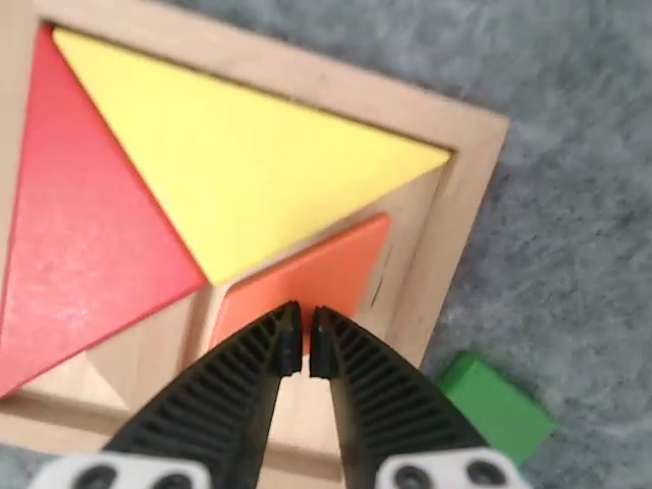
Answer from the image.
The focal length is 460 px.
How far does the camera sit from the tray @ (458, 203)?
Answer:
11.7 cm.
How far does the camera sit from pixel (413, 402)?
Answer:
9.0 cm.
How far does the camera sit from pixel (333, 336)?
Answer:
10.9 cm.
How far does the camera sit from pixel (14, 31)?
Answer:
10.2 cm.
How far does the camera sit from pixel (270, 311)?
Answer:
11.4 cm.
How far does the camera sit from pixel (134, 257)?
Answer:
11.5 cm.
